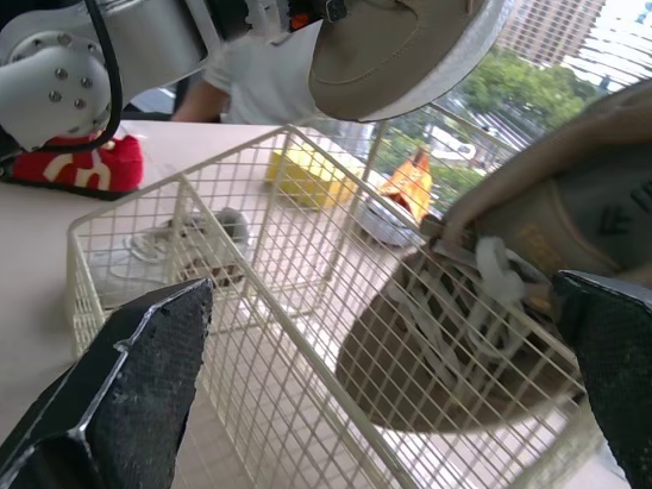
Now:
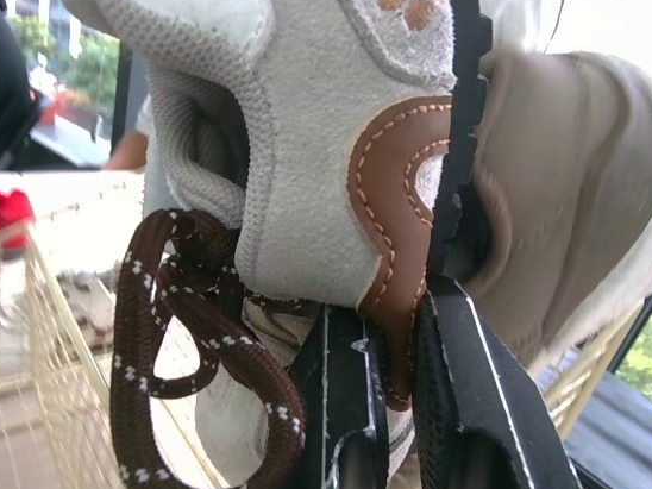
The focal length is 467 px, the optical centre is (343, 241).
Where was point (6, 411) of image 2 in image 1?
hidden
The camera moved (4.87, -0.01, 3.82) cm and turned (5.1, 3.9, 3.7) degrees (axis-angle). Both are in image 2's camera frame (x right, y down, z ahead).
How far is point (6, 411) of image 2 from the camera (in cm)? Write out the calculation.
Same point in image 1: hidden, so can't triangulate
Depth ≈ 30.9 cm
